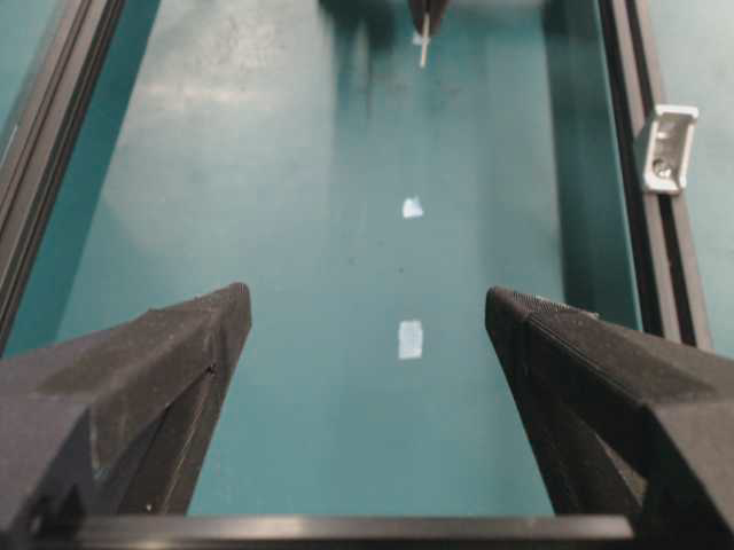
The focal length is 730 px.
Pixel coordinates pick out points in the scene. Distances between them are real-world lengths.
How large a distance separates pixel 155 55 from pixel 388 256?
0.181 m

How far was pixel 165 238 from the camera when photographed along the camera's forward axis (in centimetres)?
34.9

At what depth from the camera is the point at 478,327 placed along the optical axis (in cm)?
33.1

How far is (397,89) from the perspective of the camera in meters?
0.401

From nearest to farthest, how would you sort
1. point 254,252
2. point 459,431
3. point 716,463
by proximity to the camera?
1. point 716,463
2. point 459,431
3. point 254,252

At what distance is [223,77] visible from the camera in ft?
1.319

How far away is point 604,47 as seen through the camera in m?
0.398

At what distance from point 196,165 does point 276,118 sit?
0.166 ft

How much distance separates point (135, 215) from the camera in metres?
0.355

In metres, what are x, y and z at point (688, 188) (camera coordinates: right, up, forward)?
(0.172, 0.042, 0.375)

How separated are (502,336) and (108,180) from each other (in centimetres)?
26.9

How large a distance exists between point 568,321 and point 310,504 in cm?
19.1

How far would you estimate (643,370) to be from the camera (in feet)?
0.334

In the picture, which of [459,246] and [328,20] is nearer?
[459,246]

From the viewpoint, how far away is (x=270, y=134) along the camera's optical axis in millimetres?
383

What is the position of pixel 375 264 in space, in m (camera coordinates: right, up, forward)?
(0.010, 0.003, 0.346)

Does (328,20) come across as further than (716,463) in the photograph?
Yes

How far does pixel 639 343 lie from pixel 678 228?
0.226 meters

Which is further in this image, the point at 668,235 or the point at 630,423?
the point at 668,235

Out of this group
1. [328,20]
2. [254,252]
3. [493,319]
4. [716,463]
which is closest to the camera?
[716,463]

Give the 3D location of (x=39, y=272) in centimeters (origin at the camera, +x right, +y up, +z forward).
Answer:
(-14.6, -0.1, 33.8)

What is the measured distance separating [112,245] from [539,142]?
223 millimetres

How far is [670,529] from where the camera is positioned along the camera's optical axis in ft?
0.277
